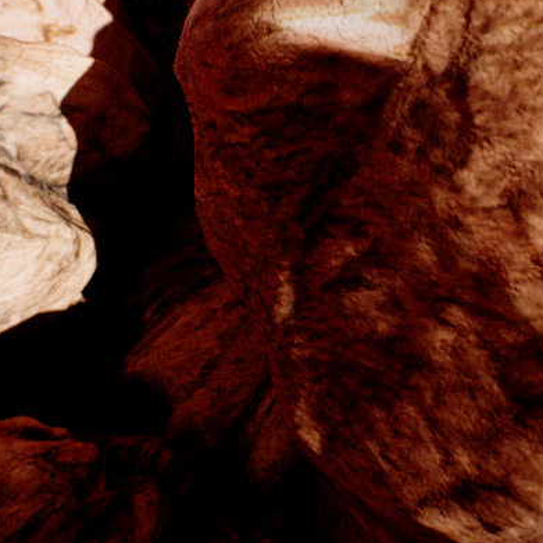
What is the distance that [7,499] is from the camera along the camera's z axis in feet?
24.0

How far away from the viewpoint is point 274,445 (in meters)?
12.3

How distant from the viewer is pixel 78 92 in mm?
10968

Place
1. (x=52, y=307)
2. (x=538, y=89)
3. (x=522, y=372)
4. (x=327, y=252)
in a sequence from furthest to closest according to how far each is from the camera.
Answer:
(x=52, y=307) > (x=327, y=252) > (x=522, y=372) > (x=538, y=89)

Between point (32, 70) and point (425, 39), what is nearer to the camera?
point (425, 39)

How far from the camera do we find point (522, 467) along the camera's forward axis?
4719mm

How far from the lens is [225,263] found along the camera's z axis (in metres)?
8.14

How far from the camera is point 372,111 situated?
4.36 metres

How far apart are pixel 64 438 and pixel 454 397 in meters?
7.79

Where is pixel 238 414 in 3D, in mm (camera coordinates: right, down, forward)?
(-889, 3839, 12923)

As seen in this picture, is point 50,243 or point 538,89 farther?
point 50,243

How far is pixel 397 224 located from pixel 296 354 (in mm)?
2935

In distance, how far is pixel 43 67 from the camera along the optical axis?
10445 millimetres

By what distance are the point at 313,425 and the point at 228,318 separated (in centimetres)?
694

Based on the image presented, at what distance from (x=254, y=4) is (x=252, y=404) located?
10.4 meters

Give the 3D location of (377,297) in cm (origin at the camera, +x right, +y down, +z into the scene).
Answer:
(122, 27, 515)

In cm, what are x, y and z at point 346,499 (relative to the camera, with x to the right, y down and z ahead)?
(128, 376, 800)

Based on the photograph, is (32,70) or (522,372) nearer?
(522,372)

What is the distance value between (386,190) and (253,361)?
372 inches

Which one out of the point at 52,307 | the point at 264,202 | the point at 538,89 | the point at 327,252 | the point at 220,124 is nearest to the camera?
the point at 538,89

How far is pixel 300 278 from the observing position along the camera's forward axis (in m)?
6.02

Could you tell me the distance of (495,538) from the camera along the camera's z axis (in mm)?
5573

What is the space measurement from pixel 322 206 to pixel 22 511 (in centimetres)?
642
